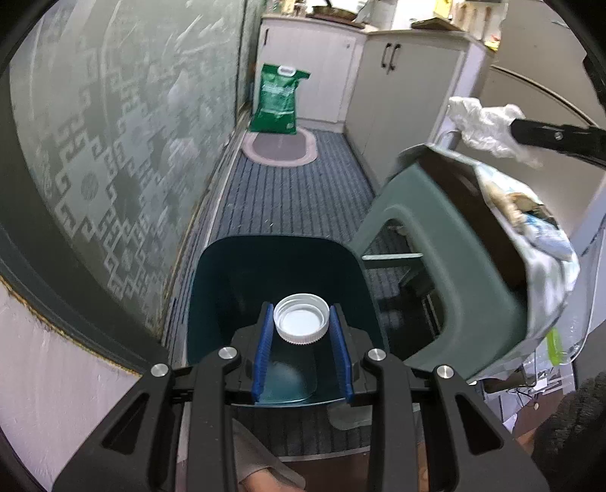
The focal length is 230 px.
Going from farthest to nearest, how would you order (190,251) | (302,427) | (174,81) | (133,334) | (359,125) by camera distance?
(359,125)
(190,251)
(302,427)
(174,81)
(133,334)

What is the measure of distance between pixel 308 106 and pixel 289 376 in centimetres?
140.1

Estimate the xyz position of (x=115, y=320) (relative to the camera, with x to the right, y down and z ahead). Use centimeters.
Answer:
(-21.6, 8.2, 19.9)

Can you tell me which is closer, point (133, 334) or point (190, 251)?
point (133, 334)

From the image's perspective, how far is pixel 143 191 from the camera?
0.894ft

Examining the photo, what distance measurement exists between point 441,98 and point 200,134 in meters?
0.654

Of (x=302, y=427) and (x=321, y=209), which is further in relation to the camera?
(x=321, y=209)

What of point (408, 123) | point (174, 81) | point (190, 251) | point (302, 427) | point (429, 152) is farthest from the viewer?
point (408, 123)

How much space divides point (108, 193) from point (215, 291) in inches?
8.80

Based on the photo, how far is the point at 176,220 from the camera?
418 millimetres

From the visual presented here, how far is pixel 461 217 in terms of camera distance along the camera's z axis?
0.593ft

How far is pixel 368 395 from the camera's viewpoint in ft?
0.213

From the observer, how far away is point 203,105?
0.449 m

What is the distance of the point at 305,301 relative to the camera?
0.440ft

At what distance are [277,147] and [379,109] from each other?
541 mm

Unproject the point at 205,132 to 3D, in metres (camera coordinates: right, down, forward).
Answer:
(-0.248, -0.309, 0.514)

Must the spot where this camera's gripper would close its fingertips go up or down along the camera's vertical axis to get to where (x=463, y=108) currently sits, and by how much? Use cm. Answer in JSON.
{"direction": "up", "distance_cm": 14.0}

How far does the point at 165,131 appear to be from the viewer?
0.302m

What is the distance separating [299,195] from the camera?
86.9cm

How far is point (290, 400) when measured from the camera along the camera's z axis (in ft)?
1.365

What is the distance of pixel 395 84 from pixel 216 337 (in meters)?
1.010

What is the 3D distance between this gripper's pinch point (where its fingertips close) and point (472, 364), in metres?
0.170

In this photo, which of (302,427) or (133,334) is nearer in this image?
(133,334)

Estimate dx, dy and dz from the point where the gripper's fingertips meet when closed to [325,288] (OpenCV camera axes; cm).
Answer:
(4.4, 3.2, 27.4)

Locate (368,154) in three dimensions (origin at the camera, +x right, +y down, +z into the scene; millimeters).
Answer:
(320, -453, 994)

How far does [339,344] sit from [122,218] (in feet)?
0.941

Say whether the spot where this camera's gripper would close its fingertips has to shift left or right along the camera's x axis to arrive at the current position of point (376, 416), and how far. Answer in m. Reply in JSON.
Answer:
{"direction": "right", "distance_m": 0.023}
